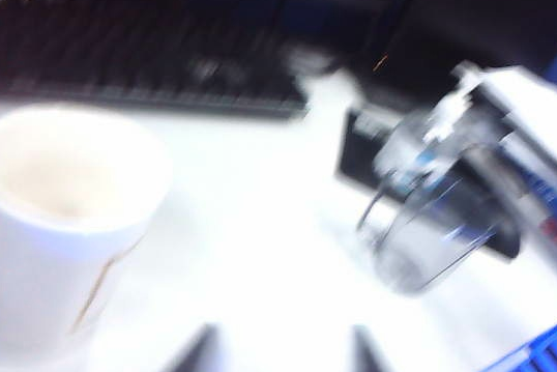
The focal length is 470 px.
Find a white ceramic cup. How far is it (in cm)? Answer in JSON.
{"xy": [62, 226], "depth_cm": 19.7}
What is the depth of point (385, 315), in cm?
41.9
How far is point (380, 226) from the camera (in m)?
0.520
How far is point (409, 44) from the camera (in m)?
0.768
